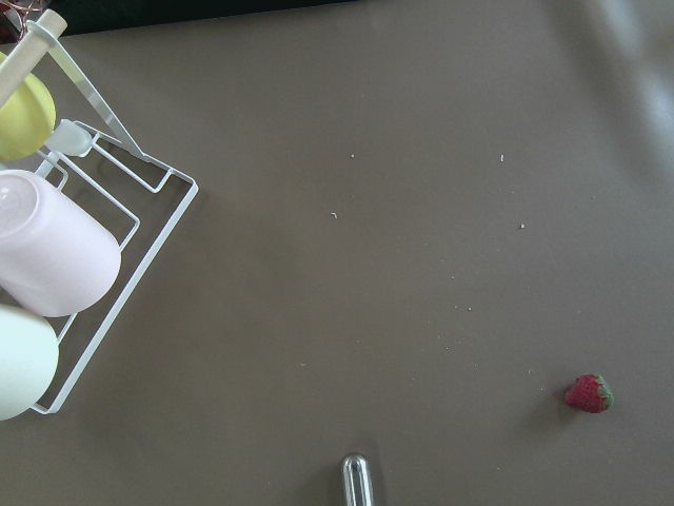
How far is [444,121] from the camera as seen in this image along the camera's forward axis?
489 millimetres

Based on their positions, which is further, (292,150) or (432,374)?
(292,150)

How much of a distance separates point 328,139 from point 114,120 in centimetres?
19.0

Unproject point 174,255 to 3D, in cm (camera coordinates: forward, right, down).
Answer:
(43.9, -14.6, 0.0)

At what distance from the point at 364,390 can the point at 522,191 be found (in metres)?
0.243

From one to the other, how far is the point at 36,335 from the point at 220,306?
0.145 metres

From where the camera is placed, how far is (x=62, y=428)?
396mm

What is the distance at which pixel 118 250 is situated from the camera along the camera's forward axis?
355 mm

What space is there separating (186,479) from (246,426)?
0.061m

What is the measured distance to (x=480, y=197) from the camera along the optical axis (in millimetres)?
470

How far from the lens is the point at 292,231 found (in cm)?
45.1

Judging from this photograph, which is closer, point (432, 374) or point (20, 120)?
point (20, 120)

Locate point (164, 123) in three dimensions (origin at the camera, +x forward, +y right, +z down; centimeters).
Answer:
(47.2, -16.7, -12.7)

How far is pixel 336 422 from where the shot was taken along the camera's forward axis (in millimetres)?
409

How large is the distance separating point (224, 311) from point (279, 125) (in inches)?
7.37

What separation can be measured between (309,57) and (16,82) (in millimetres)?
284

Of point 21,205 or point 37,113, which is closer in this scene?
point 21,205

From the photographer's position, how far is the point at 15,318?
1.015 feet

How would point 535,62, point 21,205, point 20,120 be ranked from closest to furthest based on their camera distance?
point 21,205 < point 20,120 < point 535,62

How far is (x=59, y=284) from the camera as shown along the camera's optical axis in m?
0.309

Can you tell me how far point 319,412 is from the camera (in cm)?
41.0

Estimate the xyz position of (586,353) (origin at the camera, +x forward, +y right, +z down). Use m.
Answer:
(0.436, 0.221, 0.087)

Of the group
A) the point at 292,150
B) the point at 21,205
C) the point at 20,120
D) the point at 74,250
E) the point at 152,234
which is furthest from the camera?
the point at 292,150
